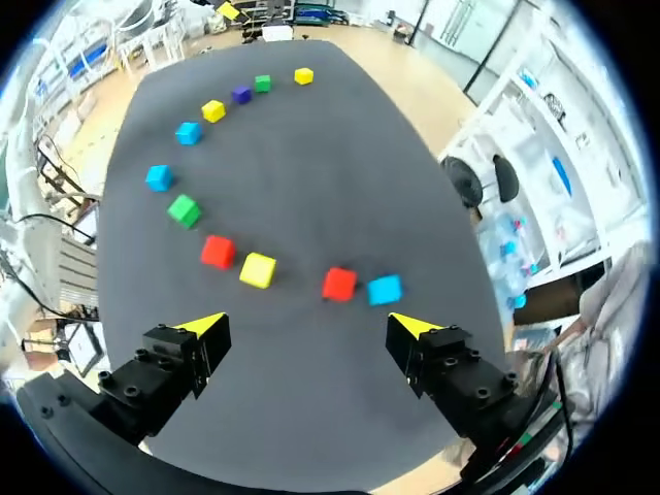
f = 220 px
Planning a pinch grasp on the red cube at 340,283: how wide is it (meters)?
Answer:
0.036 meters.
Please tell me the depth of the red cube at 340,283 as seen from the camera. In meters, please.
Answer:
0.250 meters.
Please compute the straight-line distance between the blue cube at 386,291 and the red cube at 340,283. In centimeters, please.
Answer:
6.0 centimeters.
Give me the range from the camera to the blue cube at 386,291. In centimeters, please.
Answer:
25.5 centimeters.
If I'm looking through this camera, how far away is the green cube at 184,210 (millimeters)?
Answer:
249 millimeters.
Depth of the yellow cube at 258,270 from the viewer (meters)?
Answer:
0.240 meters.
